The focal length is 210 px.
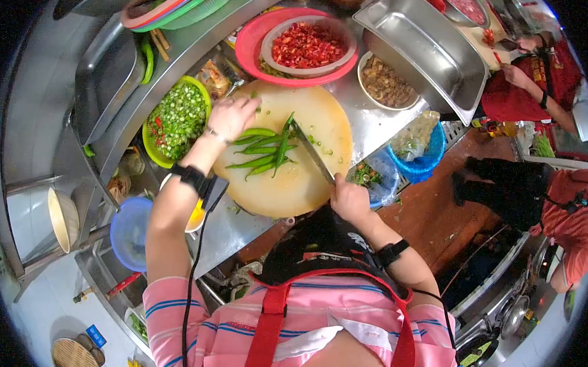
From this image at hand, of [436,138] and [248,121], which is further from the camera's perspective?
[436,138]

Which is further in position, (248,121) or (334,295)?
(248,121)

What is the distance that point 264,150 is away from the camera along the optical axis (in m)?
0.498

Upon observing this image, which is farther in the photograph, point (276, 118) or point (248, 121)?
point (276, 118)

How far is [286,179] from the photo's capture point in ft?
1.686

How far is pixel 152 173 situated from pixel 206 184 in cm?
38.5

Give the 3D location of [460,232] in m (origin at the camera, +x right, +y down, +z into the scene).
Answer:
(1.302, 0.375, 1.163)

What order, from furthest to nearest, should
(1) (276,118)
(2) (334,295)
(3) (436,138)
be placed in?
(3) (436,138)
(1) (276,118)
(2) (334,295)

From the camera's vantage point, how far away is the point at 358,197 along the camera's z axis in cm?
41.0

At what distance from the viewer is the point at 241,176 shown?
0.522m

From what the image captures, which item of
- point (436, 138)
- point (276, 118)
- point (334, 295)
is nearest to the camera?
point (334, 295)

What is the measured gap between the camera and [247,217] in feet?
1.855

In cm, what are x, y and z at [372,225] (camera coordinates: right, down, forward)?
(15.8, 8.5, 38.4)

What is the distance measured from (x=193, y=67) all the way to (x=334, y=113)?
1.483 feet

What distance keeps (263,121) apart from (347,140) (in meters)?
0.213

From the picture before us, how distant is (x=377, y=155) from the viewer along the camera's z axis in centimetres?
102.1

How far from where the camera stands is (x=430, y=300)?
0.798ft

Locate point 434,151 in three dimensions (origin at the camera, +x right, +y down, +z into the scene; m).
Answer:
(0.755, -0.178, 0.905)

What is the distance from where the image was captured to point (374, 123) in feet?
1.621

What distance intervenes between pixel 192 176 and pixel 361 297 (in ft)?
1.067

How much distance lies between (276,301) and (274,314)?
1.9 cm

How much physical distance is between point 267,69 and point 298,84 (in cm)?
12.1

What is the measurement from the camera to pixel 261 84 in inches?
18.55
